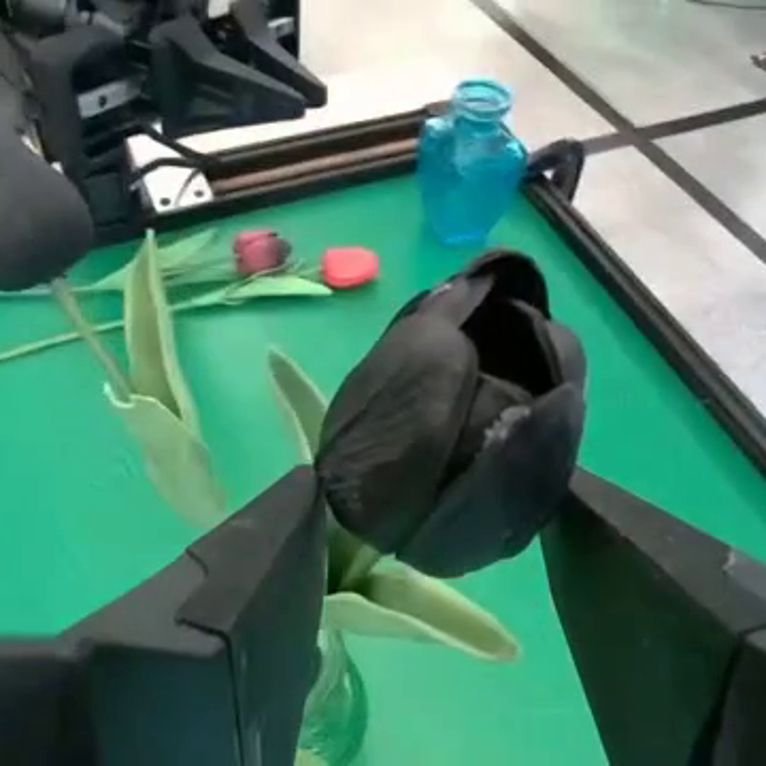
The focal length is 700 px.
**Question:** Tell me the distance between the camera and the green vase. (in centimetres) Round it.
**Answer:** 30

**Question:** width check, the tulip at pixel x=454, y=422 vs 1.4 cm: is it wider
Write 1 for yes and 0 for no.
**Answer:** 1

**Question:** Depth of the tulip at pixel x=454, y=422 from the viewer? (in centimetres) Round it.
**Answer:** 9

